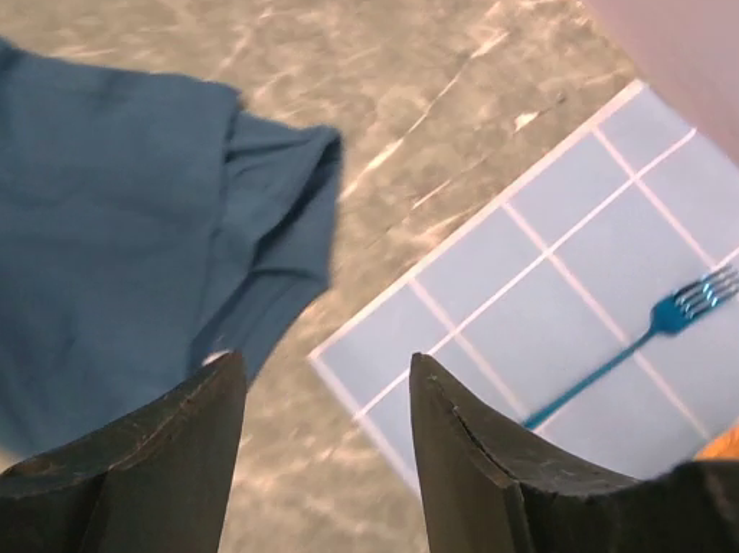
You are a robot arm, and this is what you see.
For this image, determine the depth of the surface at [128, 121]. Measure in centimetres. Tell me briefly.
37.4 centimetres.
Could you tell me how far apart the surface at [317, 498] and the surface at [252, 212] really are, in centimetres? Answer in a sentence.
They're about 18.8 centimetres apart.
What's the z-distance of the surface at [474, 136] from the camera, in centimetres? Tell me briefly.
Roughly 39.3 centimetres.
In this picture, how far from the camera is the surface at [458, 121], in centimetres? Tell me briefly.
About 39.4 centimetres from the camera.
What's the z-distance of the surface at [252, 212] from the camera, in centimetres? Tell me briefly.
37.1 centimetres.
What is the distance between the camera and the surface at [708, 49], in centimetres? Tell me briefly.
Roughly 36.6 centimetres from the viewpoint.
